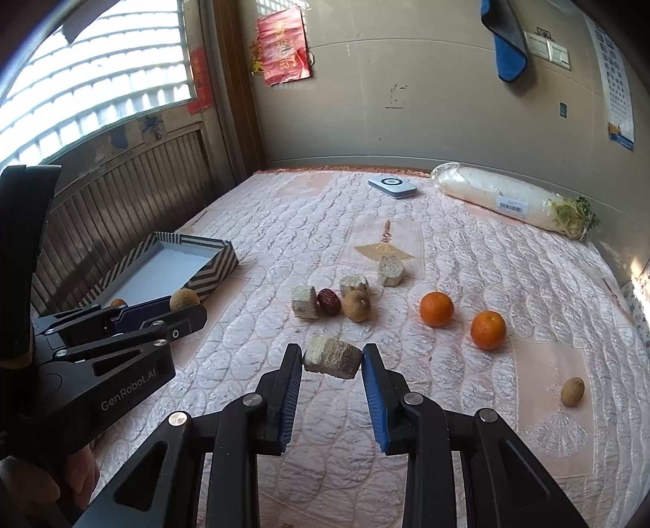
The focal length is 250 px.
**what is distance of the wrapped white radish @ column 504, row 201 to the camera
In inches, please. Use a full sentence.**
Looking through the camera, the wrapped white radish @ column 504, row 201 is about 12.6 inches away.

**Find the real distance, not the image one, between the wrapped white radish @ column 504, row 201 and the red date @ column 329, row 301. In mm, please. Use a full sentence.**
The actual distance between the wrapped white radish @ column 504, row 201 and the red date @ column 329, row 301 is close to 343 millimetres.

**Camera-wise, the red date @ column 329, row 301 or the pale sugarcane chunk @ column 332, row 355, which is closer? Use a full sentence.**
Depth-wise, of the red date @ column 329, row 301 and the pale sugarcane chunk @ column 332, row 355, the nearer is the pale sugarcane chunk.

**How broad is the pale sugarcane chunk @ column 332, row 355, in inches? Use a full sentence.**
To fit around the pale sugarcane chunk @ column 332, row 355, the fingers should spread 0.7 inches.

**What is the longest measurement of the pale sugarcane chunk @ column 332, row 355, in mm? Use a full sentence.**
Lengthwise, the pale sugarcane chunk @ column 332, row 355 comes in at around 26 millimetres.

